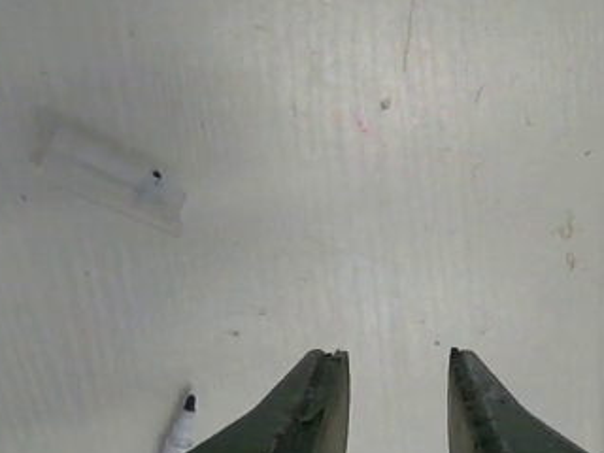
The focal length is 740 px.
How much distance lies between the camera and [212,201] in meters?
0.24

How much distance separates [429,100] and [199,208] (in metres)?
0.08

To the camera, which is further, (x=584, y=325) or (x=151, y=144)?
(x=584, y=325)

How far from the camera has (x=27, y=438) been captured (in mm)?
244

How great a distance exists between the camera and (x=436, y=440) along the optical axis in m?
0.27

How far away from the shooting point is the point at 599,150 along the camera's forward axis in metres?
0.26

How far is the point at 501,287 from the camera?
0.855ft

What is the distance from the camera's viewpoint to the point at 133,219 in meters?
0.23

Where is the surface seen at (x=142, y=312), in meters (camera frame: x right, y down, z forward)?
(-0.050, 0.027, 0.241)

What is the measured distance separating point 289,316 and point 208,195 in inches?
1.91

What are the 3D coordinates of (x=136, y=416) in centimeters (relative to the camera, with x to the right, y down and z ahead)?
(-5.4, 6.3, 24.9)

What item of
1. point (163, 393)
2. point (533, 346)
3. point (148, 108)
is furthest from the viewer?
point (533, 346)

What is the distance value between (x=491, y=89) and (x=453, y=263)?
60 millimetres

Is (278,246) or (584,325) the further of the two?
(584,325)

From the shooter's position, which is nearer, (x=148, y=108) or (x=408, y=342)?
(x=148, y=108)

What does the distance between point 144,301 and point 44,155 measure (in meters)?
0.05

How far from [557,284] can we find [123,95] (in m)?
0.16

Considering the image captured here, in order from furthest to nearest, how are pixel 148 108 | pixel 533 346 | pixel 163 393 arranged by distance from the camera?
pixel 533 346 > pixel 163 393 > pixel 148 108

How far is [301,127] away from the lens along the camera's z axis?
0.24 meters

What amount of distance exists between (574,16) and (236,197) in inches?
4.98

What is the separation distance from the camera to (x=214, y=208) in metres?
0.24

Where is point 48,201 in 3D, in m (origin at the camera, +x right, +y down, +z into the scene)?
(-0.074, -0.007, 0.229)

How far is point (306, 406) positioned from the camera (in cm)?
10.7
